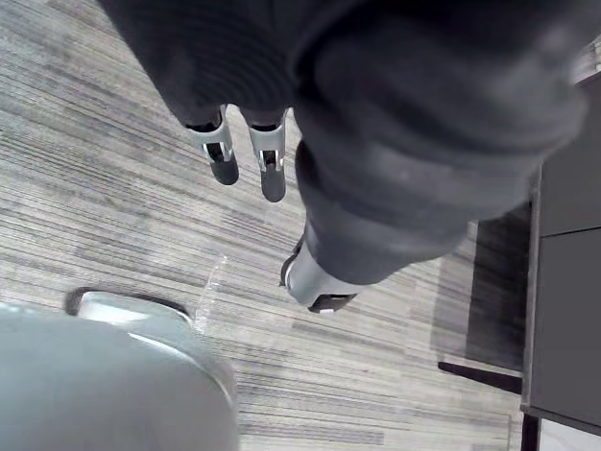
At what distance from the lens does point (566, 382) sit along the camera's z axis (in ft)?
1.821

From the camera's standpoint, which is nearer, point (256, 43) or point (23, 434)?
point (256, 43)

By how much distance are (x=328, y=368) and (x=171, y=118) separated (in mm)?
678

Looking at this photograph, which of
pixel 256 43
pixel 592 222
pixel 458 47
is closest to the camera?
pixel 458 47

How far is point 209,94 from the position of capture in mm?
91

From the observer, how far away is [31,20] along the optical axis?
551 millimetres

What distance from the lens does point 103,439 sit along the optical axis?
104 mm

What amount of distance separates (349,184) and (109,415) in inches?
4.41

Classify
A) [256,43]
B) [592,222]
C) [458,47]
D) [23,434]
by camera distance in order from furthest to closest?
[592,222], [23,434], [256,43], [458,47]

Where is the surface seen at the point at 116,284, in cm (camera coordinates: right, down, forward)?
(-33.8, 10.9, 54.1)

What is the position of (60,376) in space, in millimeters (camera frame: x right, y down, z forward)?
(-83, 53, 101)

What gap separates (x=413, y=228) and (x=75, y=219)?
63.1cm

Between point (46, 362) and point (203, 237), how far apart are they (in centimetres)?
52.6

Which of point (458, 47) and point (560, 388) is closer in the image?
point (458, 47)

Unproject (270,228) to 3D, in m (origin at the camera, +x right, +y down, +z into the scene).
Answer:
(-0.072, 0.009, 0.691)

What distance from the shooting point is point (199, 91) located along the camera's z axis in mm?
90

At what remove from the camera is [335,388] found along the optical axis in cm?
70.3

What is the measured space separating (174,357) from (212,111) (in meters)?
0.146

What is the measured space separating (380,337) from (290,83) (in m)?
0.815

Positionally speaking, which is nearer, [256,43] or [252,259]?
[256,43]

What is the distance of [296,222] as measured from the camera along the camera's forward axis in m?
0.725

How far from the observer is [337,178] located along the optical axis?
0.065 m

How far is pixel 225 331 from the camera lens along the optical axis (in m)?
0.610
